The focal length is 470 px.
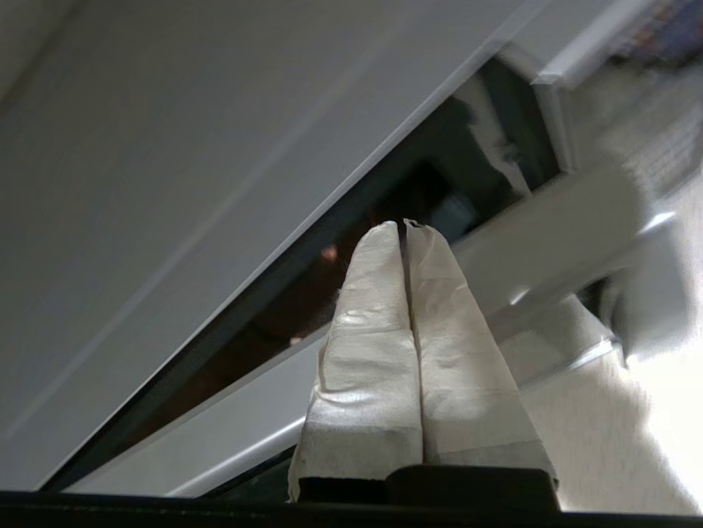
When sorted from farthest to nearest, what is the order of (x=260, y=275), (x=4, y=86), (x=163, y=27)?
(x=4, y=86), (x=163, y=27), (x=260, y=275)

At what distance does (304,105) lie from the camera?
0.721 feet

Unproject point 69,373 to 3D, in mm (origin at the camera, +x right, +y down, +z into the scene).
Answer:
(-153, 59, 256)

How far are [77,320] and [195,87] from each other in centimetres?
14.8

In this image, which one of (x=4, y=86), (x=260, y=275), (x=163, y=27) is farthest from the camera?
(x=4, y=86)

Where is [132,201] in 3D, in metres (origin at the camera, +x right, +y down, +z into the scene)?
(-0.126, -0.036, 0.273)

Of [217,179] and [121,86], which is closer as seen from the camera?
[217,179]

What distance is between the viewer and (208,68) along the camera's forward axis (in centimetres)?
27.1

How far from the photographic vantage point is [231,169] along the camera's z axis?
23.6cm

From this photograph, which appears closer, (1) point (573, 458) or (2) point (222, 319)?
(2) point (222, 319)

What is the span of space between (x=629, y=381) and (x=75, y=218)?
420mm

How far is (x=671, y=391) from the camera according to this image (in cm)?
35.5

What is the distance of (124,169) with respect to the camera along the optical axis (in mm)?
288

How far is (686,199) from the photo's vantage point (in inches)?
15.16

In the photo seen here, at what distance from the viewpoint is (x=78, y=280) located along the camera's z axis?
0.911 ft

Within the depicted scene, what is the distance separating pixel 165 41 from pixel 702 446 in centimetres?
46.7

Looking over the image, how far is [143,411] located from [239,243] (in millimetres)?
93

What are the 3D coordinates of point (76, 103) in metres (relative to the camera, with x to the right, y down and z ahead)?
(-0.201, -0.117, 0.345)

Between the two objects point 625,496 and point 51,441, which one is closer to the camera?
point 51,441

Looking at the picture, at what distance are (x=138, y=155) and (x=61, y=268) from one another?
85mm

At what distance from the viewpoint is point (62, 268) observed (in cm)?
29.0

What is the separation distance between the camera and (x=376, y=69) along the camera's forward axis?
20.1 cm

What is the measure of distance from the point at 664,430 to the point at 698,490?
4.3 centimetres
